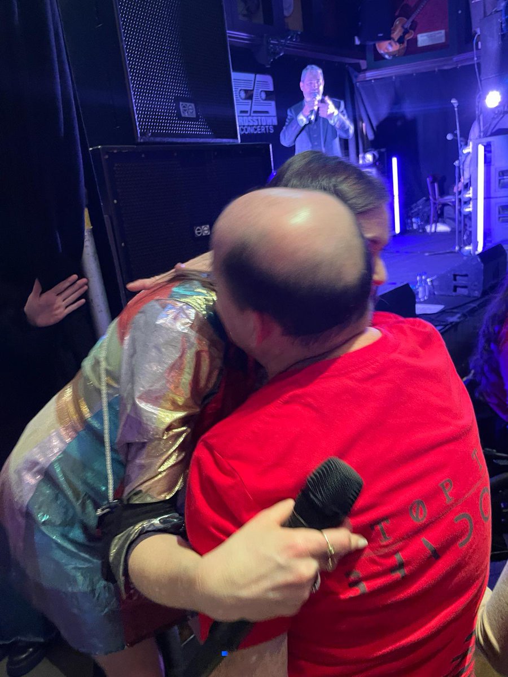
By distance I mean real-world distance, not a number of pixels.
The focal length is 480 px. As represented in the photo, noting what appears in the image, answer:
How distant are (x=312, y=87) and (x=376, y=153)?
2630mm

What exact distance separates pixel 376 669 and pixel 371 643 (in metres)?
0.04

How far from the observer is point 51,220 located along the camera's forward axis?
1.40 m

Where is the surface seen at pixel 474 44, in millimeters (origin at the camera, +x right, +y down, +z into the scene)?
(2673, -3554, 5793)

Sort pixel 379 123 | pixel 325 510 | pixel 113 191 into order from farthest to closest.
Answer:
pixel 379 123, pixel 113 191, pixel 325 510

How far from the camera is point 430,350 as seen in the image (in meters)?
0.68

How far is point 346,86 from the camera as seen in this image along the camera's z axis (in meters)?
6.63

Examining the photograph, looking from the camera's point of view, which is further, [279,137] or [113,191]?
[279,137]

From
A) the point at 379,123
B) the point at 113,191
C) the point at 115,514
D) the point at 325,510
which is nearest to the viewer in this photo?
the point at 325,510

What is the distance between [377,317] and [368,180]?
0.74 feet

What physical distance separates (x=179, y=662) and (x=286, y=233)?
113 centimetres

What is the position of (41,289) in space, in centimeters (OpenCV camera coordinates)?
(-66, -15, 150)

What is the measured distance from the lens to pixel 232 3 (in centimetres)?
394

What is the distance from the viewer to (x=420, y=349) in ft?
2.15

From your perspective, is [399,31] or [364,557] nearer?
[364,557]

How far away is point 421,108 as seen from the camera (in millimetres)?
7148

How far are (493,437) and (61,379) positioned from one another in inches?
60.5

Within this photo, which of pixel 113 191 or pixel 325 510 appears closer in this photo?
pixel 325 510

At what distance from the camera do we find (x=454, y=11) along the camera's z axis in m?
5.79

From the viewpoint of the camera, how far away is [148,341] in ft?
2.20

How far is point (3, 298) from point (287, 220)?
1.22 metres

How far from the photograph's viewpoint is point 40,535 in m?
0.89

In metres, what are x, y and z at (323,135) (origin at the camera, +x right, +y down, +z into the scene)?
(0.75, -2.18, 5.12)
